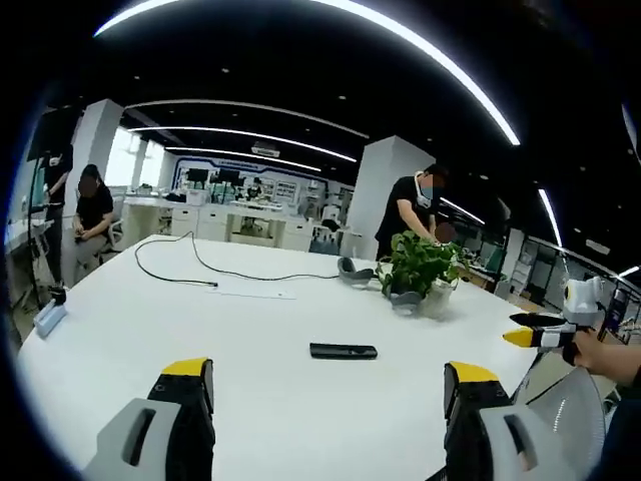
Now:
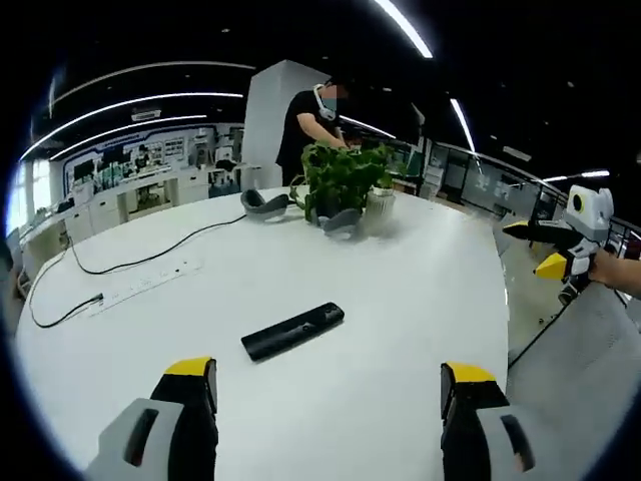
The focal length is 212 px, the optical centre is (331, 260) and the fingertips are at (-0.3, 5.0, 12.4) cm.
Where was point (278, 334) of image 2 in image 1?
[332, 349]
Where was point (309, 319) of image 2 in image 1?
[355, 349]
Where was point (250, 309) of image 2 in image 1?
[321, 333]
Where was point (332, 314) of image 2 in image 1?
[370, 352]
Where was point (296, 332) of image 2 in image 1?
[344, 352]
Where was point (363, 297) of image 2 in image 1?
[401, 353]
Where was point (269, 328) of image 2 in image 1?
[329, 344]
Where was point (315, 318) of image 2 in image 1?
[359, 350]
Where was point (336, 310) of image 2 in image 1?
[373, 351]
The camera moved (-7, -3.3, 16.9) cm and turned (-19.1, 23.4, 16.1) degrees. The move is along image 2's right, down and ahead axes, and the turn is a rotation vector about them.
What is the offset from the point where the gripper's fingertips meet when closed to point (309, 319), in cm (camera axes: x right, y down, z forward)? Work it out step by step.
Same point in image 1: (355, 349)
Lens distortion: too large to triangulate
Depth by eye ≈ 28.4 cm
Right of the camera ≈ -3.0 cm
Down from the camera ≈ 8.1 cm
From the fingertips = (right, down, depth) - fingertips = (-3.0, 8.1, 28.4) - (-0.3, 5.0, 12.4) = (-2.7, 3.1, 16.0) cm
Between the fingers? no
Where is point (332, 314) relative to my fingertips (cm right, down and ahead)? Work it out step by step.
Same point in image 1: (370, 352)
Lens distortion: too large to triangulate
Depth by eye ≈ 29.9 cm
Right of the camera ≈ 0.0 cm
Down from the camera ≈ 7.7 cm
From the fingertips = (right, down, depth) - fingertips = (0.0, 7.7, 29.9) - (-0.3, 5.0, 12.4) = (0.3, 2.7, 17.5) cm
Between the fingers? no
